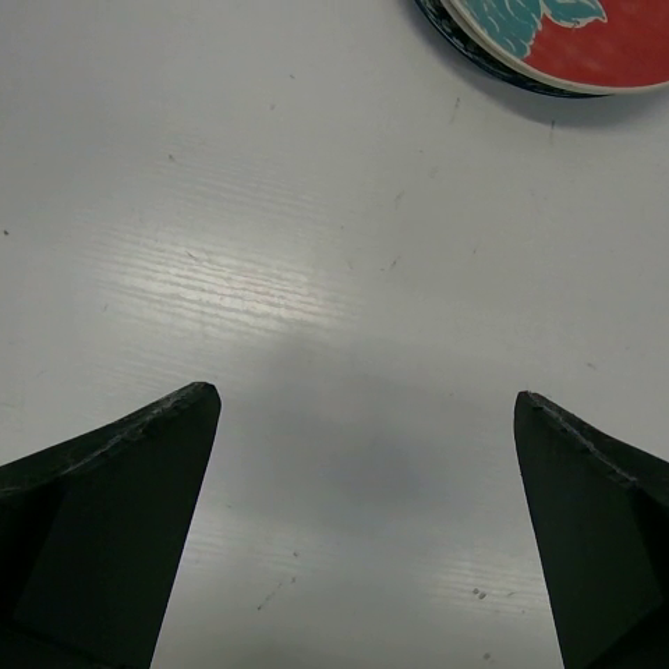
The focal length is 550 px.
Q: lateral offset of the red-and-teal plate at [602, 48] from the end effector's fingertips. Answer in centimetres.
right: 12.8 centimeters
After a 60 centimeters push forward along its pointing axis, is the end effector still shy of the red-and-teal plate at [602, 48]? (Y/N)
N
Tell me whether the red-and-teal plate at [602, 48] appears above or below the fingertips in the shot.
above
